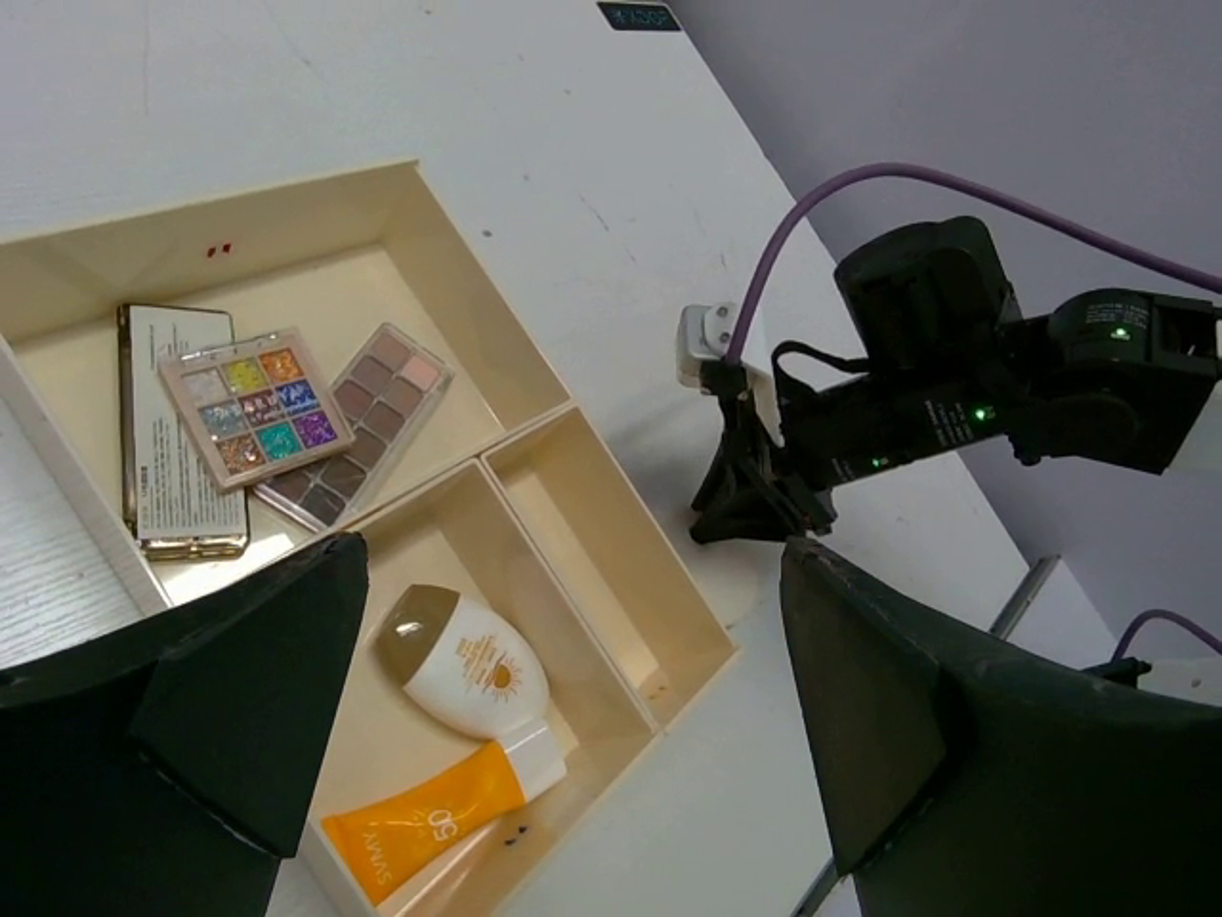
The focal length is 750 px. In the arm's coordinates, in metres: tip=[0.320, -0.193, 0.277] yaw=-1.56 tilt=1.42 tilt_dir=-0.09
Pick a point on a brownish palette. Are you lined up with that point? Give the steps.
Brownish palette: at (392, 383)
Going straight down, the gripper lands at: (288, 731)
Offset right in the picture ≈ 0.016 m
Offset up in the picture ≈ 0.192 m
Picture right, in the arm's axes = (cos(yaw), sin(yaw)) = (cos(-1.56), sin(-1.56)) = (0.011, -1.000)
Picture up, in the arm's axes = (-sin(yaw), cos(yaw)) = (1.000, 0.011)
Move = offset right × picture right + offset up × picture up = 0.016 × (0.011, -1.000) + 0.192 × (1.000, 0.011) = (0.192, -0.014) m
Goal = tip + move = (0.320, -0.193) + (0.192, -0.014) = (0.512, -0.207) m
Length of the move = √(0.192² + (-0.014)²) = 0.193 m
Lined up (within 0.02 m)? 0.193 ≥ 0.02, so no
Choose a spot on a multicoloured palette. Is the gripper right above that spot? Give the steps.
Multicoloured palette: at (256, 405)
Going straight down, the gripper lands at: (288, 731)
Offset right in the picture ≈ -0.050 m
Offset up in the picture ≈ 0.147 m
Picture right, in the arm's axes = (cos(yaw), sin(yaw)) = (cos(-1.56), sin(-1.56)) = (0.011, -1.000)
Picture up, in the arm's axes = (-sin(yaw), cos(yaw)) = (1.000, 0.011)
Move = offset right × picture right + offset up × picture up = -0.050 × (0.011, -1.000) + 0.147 × (1.000, 0.011) = (0.146, 0.052) m
Goal = tip + move = (0.320, -0.193) + (0.146, 0.052) = (0.466, -0.141) m
Length of the move = √(0.146² + 0.052²) = 0.155 m
Lined up (within 0.02 m)? 0.155 ≥ 0.02, so no
